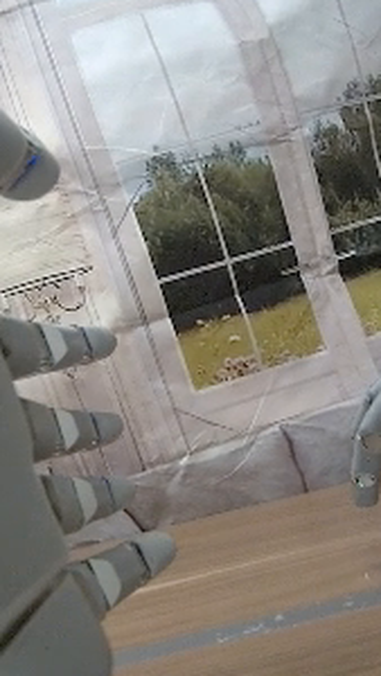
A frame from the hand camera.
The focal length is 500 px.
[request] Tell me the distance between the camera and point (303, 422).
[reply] 56.9 centimeters.
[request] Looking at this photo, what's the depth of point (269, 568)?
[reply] 37.5 centimeters.
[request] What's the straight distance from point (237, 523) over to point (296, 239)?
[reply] 31.0 centimeters.
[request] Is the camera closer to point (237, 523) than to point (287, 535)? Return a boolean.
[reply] False
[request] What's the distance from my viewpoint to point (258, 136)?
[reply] 55.0 centimeters.
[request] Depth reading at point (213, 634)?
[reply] 29.5 centimeters.
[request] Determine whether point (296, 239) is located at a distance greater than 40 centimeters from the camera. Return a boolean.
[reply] True
